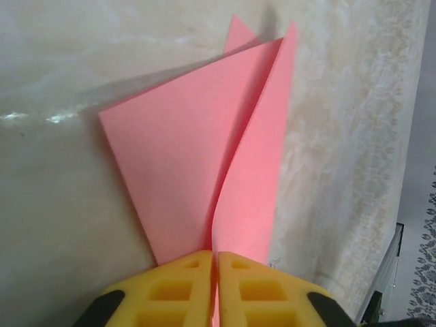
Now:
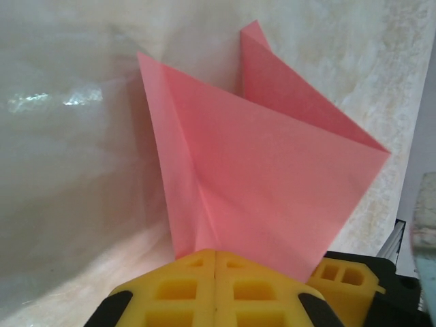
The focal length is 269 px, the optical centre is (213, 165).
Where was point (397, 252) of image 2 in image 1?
[397, 255]
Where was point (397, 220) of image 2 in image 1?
[397, 224]
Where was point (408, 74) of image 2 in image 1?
[406, 80]
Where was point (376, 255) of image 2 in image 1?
[382, 259]
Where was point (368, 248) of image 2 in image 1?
[376, 253]
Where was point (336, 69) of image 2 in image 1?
[355, 75]
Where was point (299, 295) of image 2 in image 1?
on the gripper
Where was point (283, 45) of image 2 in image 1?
[315, 52]
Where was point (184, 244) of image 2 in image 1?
hidden
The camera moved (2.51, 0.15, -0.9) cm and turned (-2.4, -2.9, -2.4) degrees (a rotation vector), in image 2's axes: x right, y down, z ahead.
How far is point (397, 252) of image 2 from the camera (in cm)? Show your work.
Match in image 1: (397, 255)
Lens distortion: small
Corrected for the turn = (397, 255) rotated by (2.4, 2.9, 2.4) degrees = (411, 254)
Shift in x = 411 - 397 = 14 px
Pixels from centre = 411 - 213 = 198 px
Depth = (focal length * move right - pixels from centre * move ahead) / shift = (269 * 2.51 - 198 * (-0.9)) / 14 = (675.19 - (-178.2)) / 14 = 853.39 / 14 = 61.0 cm
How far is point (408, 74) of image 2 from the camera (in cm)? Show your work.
Match in image 1: (406, 80)
Lens distortion: small
Corrected for the turn = (406, 80) rotated by (2.4, 2.9, 2.4) degrees = (434, 73)
Shift in x = 434 - 408 = 26 px
Pixels from centre = 434 - 213 = 221 px
Depth = (focal length * move right - pixels from centre * move ahead) / shift = (269 * 2.51 - 221 * (-0.9)) / 26 = (675.19 - (-198.9)) / 26 = 874.09 / 26 = 33.6 cm
